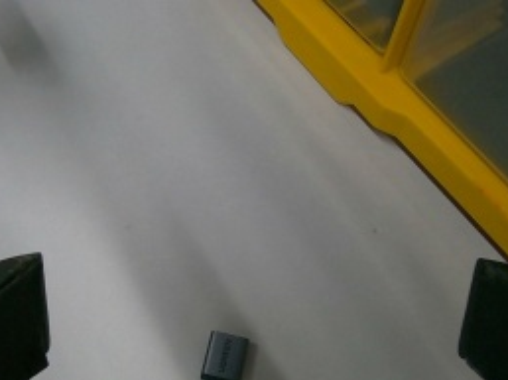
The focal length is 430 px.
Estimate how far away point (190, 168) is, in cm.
20.0
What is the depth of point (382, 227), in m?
0.180
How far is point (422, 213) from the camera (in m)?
0.181
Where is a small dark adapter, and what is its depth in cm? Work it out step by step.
Location: (223, 363)
Opposite edges: (204, 366), (240, 374)
Apparent size = √((240 − 204)² + (374 − 366)²) = 37 px
True size ≈ 1.4 cm
Depth = focal length × true size / apparent size = 430 × 1.4 / 37 = 16.3 cm
